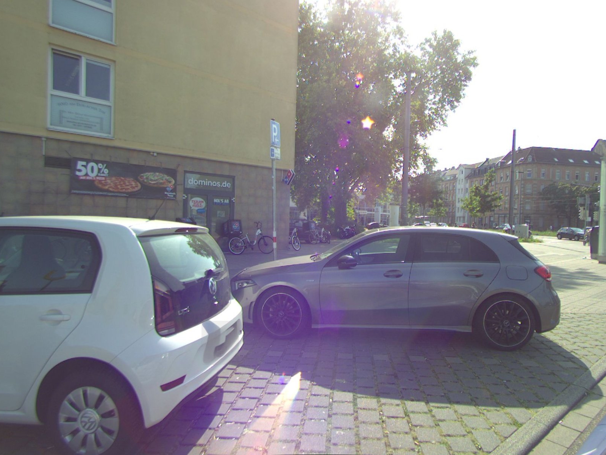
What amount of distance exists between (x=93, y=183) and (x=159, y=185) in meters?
1.87

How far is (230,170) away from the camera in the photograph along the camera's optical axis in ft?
46.2

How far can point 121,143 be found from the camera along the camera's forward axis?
11672mm

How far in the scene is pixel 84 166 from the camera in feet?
36.7

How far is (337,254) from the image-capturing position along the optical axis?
4848mm

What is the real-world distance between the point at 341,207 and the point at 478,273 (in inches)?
1144

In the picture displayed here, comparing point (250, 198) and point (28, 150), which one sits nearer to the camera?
point (28, 150)

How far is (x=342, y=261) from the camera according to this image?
466 centimetres

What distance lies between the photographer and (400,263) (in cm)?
458

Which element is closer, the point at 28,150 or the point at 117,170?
the point at 28,150

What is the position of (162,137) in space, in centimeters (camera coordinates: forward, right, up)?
(1244, -456, 282)

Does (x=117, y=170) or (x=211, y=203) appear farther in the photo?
(x=211, y=203)

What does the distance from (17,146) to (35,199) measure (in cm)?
139

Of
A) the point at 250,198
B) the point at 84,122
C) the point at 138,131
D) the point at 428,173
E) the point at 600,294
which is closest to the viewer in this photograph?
the point at 600,294

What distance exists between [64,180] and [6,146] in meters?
1.46

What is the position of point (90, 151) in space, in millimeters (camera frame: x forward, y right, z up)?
(11301, -6219, 2149)

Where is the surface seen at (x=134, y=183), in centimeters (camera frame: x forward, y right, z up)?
(1206, -527, 133)

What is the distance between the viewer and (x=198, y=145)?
13.2m

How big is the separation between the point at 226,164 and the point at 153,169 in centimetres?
256

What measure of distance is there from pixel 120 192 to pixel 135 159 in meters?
1.08

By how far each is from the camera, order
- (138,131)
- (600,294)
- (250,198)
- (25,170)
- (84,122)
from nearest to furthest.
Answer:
1. (600,294)
2. (25,170)
3. (84,122)
4. (138,131)
5. (250,198)

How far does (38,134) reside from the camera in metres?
10.3

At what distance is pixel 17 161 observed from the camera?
1026 centimetres
